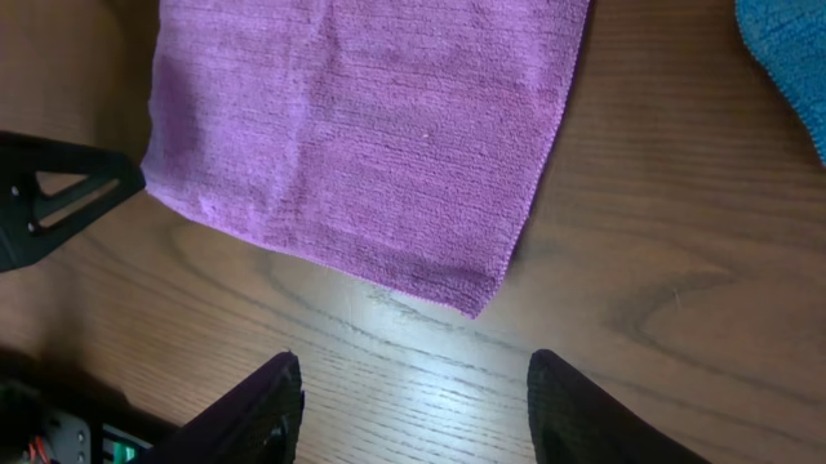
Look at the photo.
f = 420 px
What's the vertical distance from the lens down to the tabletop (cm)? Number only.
23.8
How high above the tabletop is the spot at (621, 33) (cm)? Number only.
0.0
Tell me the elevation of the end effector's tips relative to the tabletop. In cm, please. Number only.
15.4
